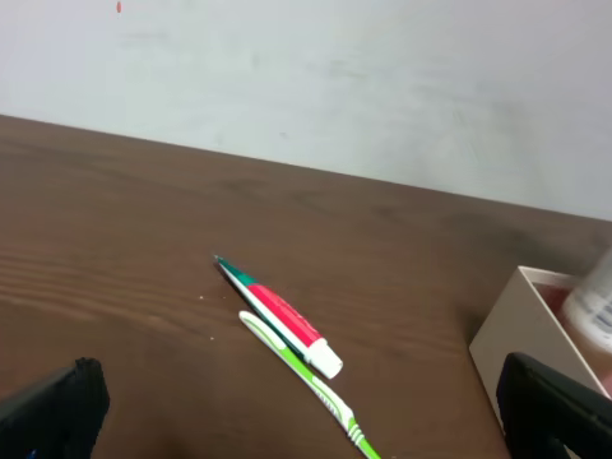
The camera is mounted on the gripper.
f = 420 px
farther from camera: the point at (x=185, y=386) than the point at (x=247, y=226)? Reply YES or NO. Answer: NO
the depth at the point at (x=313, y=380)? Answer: The depth is 29.1 cm.
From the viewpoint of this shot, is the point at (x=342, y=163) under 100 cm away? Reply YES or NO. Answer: YES
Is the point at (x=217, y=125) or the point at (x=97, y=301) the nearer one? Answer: That would be the point at (x=97, y=301).
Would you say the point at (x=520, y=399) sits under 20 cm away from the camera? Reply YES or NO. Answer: YES
